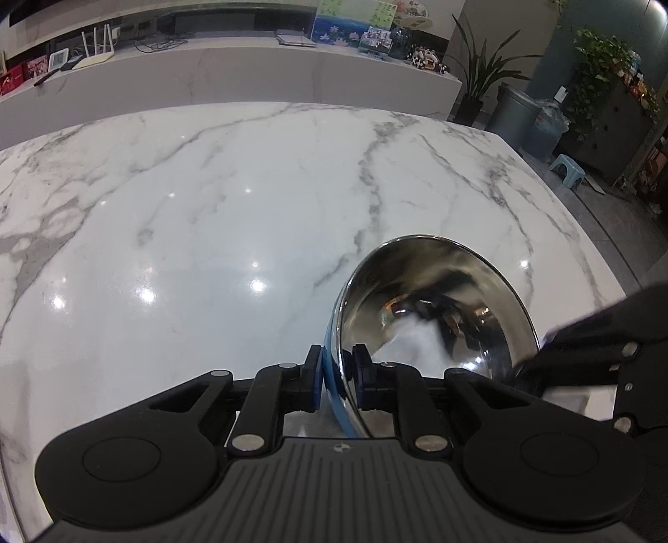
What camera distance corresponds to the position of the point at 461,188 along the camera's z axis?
365 mm

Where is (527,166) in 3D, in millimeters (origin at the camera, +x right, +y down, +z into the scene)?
(370, -219, 505)

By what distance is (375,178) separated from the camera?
1.078ft

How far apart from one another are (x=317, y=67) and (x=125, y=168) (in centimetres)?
114.1

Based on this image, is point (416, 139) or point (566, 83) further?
point (566, 83)

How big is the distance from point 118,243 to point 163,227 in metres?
0.042

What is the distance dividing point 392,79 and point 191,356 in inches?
56.89

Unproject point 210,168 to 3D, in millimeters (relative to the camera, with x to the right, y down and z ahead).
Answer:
(-131, -112, 284)

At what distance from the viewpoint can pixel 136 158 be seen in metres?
0.274

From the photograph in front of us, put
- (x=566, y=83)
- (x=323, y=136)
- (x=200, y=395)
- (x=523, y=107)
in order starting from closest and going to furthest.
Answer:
(x=200, y=395) → (x=323, y=136) → (x=523, y=107) → (x=566, y=83)

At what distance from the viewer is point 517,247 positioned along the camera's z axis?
32.1 cm

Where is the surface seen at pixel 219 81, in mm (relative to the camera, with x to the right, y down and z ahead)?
(-494, -806, 1025)

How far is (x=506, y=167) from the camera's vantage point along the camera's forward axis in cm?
45.8

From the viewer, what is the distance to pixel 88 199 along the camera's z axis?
22.6 centimetres

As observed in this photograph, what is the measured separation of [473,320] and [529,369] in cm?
5.6

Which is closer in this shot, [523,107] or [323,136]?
[323,136]

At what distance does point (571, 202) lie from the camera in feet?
4.884

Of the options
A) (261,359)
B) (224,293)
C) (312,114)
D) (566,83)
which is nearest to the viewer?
(261,359)

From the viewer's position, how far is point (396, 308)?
17.8 centimetres

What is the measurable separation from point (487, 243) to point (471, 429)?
28.2 centimetres

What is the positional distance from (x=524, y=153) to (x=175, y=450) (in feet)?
7.235

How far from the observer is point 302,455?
54mm
